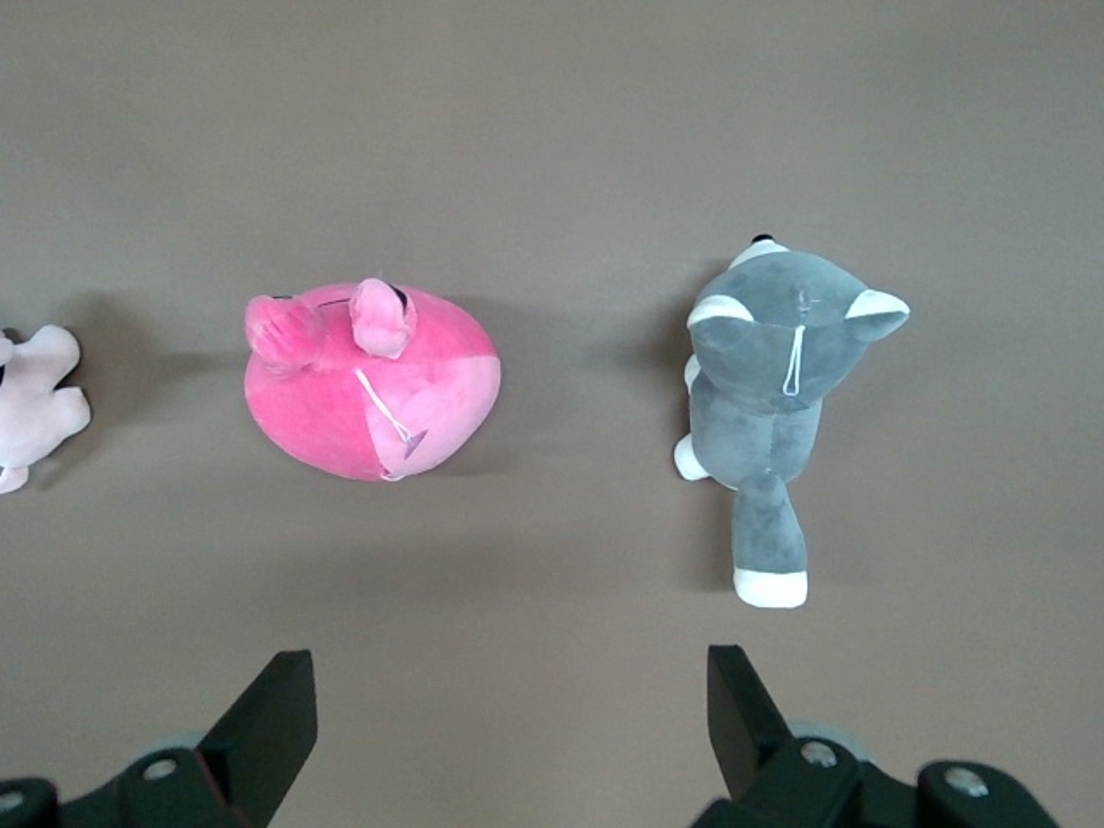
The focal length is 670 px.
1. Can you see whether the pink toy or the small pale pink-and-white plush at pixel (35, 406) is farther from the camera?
The small pale pink-and-white plush.
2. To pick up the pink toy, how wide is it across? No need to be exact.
19 centimetres.
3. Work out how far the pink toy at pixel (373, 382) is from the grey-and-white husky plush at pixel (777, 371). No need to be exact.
26 centimetres.
